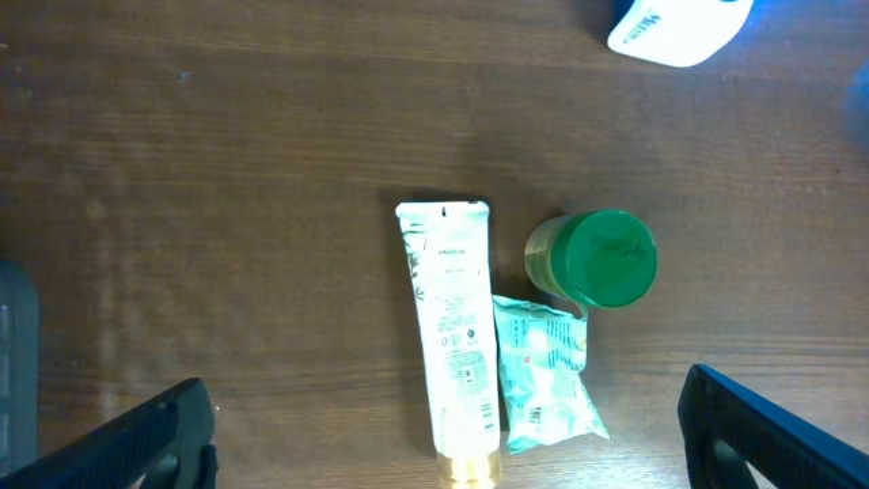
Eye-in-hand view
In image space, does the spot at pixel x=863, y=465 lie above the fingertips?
No.
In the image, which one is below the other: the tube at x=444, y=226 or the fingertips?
The fingertips appear below the tube at x=444, y=226 in the image.
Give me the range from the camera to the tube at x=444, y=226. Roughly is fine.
The camera is 34 cm from the tube.
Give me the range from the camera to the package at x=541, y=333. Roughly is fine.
The camera is 33 cm from the package at x=541, y=333.
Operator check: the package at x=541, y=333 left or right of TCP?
That's right.
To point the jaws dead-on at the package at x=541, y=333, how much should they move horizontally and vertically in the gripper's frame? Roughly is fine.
Aligning the claw with the package at x=541, y=333 in the gripper's own frame takes 8 cm right and 13 cm down.
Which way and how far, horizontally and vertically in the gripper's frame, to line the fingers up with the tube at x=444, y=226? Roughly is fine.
Aligning the claw with the tube at x=444, y=226 in the gripper's frame takes 1 cm right and 6 cm down.
